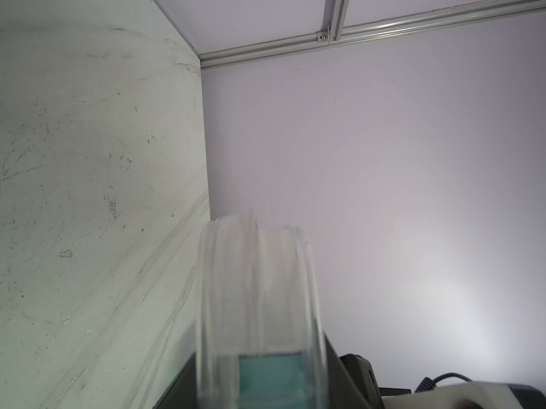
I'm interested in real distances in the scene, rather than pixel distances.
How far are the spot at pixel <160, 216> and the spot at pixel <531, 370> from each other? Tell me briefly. About 102 cm.
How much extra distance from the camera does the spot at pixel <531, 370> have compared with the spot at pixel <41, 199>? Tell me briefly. Close to 41 cm.
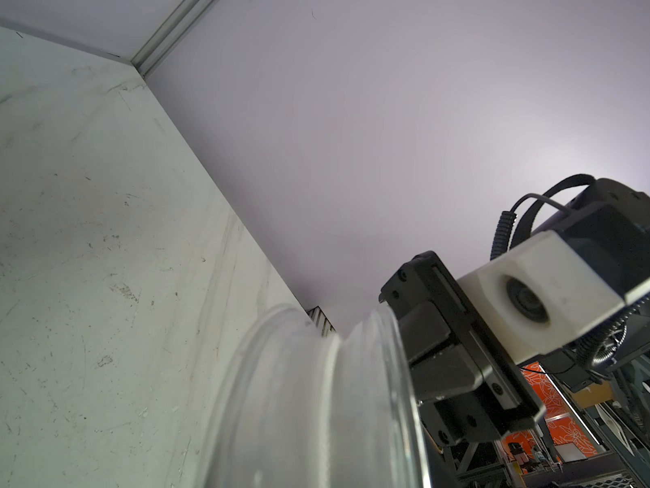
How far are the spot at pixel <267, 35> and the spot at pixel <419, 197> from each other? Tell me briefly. About 49 cm.
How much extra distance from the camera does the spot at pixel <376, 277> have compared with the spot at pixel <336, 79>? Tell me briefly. Close to 15 cm.
